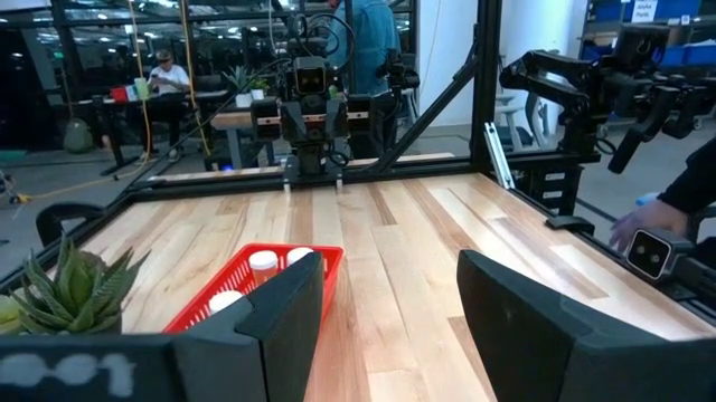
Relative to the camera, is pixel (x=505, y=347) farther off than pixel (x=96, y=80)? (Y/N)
N.
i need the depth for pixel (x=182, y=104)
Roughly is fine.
~13 ft.
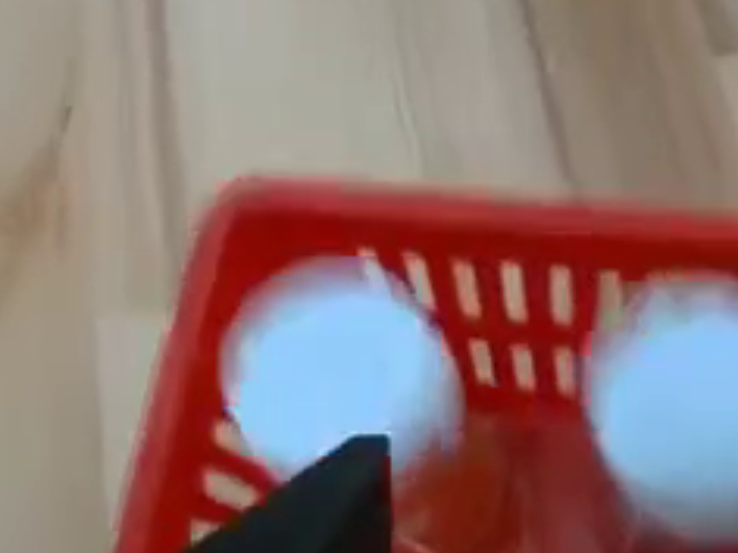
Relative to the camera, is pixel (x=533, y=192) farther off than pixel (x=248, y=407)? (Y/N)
Y.
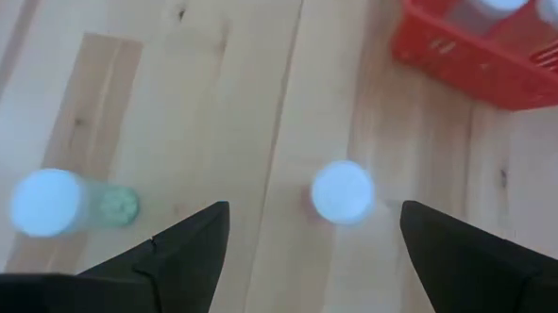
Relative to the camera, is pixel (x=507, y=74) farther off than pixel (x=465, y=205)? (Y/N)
N.
